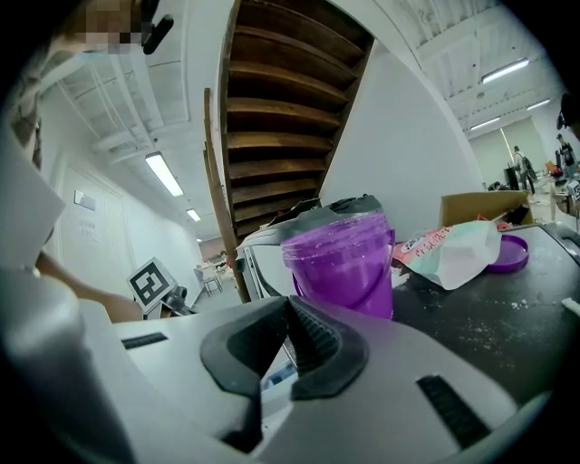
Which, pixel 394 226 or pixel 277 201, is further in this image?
pixel 277 201

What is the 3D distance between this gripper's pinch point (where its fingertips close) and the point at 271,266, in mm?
487

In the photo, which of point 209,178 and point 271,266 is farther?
point 209,178

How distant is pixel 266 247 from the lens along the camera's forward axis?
22.43 inches

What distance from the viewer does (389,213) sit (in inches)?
47.59

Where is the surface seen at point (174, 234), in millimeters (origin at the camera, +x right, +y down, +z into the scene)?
(-2802, 100, 2709)

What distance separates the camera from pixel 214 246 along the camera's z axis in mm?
3819

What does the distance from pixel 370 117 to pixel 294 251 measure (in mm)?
1617

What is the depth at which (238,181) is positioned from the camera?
49.15 inches

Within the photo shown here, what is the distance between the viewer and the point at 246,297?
1.452 meters

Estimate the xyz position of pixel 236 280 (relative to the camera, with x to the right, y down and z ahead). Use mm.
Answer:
(-622, 583, 1468)

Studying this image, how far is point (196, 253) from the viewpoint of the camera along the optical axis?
11.679ft

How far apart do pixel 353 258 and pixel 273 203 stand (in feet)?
5.617

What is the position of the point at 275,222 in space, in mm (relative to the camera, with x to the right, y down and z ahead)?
(-81, -42, 736)

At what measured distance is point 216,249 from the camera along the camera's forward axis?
150.78 inches

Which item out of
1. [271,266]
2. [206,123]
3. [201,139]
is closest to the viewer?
[271,266]

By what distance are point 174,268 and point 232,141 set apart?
2929 mm

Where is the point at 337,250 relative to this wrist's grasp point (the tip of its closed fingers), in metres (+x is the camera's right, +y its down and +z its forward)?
(0.056, -0.032, 0.032)

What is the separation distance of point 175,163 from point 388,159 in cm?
288.9

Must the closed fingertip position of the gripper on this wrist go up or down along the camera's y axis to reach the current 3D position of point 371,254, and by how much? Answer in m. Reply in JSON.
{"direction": "up", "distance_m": 0.026}

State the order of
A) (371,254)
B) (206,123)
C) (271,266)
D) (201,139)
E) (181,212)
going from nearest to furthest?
(371,254) → (271,266) → (206,123) → (201,139) → (181,212)

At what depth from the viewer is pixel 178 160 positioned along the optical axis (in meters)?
1.679

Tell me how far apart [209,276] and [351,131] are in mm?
4484

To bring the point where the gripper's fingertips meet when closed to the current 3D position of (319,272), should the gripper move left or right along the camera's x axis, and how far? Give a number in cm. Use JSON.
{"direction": "right", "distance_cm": 4.0}

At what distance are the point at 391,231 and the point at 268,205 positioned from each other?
1680 mm

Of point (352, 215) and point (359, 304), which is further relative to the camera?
point (352, 215)

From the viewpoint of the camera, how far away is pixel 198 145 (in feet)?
4.605
